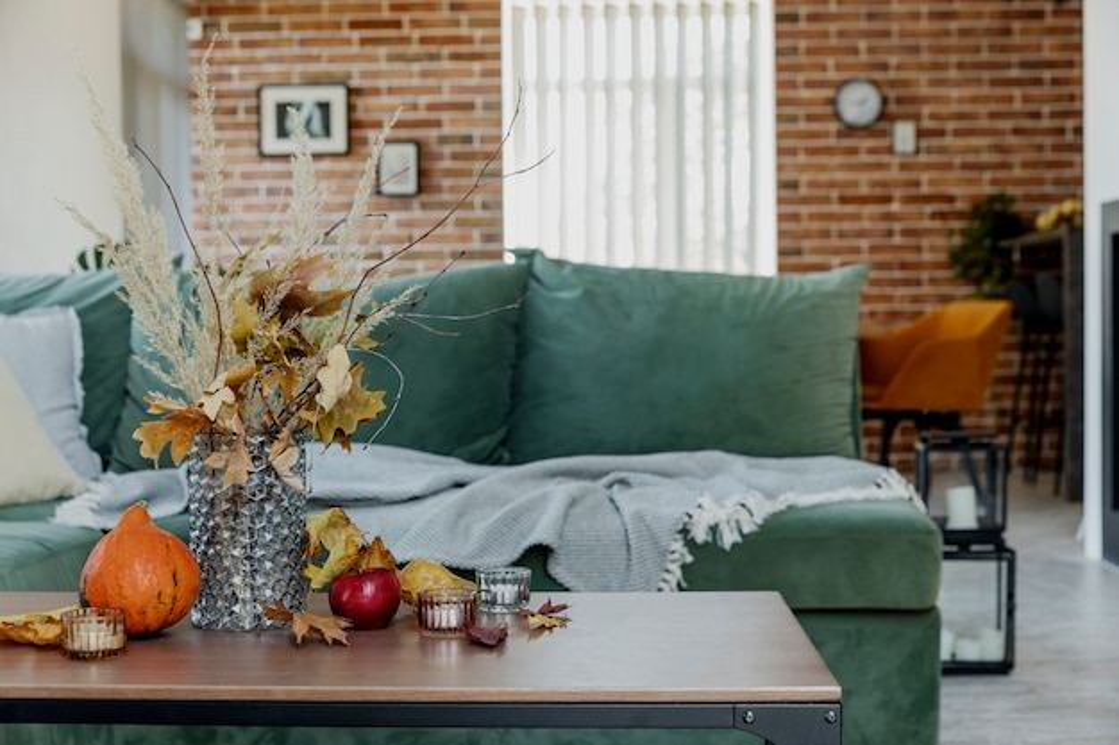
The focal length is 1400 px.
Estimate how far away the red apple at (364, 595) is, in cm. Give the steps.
Endpoints: (328, 598), (401, 598)
Actual size ≈ 7.9 cm
Apparent size = 401 - 328 = 73 px
Distance = focal length · actual size / apparent size = 1400 · 7.9 / 73 = 151.5 cm
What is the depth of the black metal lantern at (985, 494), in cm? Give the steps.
Endpoints: (961, 430), (961, 545)
Actual size ≈ 26.3 cm
Apparent size = 545 - 430 = 115 px
Distance = focal length · actual size / apparent size = 1400 · 26.3 / 115 = 320.2 cm
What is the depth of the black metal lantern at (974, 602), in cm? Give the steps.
Endpoints: (978, 544), (978, 674)
Actual size ≈ 28.7 cm
Apparent size = 674 - 544 = 130 px
Distance = focal length · actual size / apparent size = 1400 · 28.7 / 130 = 309.1 cm
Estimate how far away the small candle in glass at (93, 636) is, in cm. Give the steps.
Endpoints: (61, 635), (126, 635)
Actual size ≈ 6.4 cm
Apparent size = 126 - 61 = 65 px
Distance = focal length · actual size / apparent size = 1400 · 6.4 / 65 = 137.8 cm
